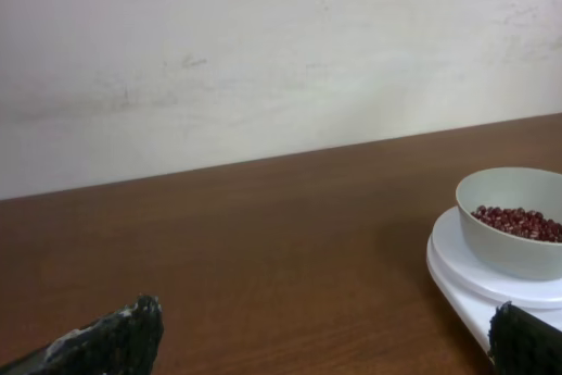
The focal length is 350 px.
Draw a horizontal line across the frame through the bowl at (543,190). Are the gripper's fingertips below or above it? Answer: The gripper's fingertips appear below the bowl at (543,190) in the frame.
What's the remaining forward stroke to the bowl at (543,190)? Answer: 231 mm.
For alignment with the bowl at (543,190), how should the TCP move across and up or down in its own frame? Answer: The gripper should go 199 mm right and 69 mm down.
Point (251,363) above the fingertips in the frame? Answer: No.
